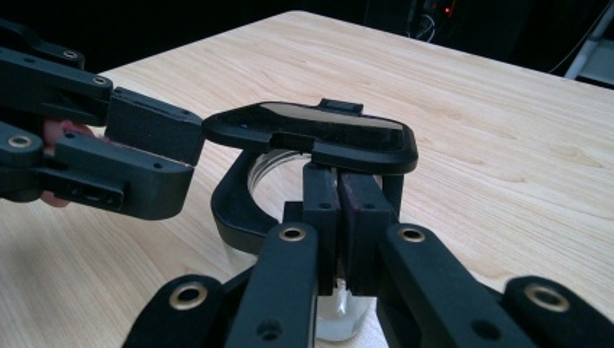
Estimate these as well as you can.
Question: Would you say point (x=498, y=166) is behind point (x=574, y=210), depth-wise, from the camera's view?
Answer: yes

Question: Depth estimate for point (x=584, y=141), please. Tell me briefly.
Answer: About 28.7 centimetres.

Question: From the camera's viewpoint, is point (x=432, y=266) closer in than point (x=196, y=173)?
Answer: yes

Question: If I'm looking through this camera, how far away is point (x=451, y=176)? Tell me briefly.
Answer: About 25.2 centimetres.

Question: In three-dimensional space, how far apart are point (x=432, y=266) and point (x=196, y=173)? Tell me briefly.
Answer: Roughly 22.6 centimetres.

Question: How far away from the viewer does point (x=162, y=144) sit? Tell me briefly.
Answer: The depth is 13.8 centimetres.

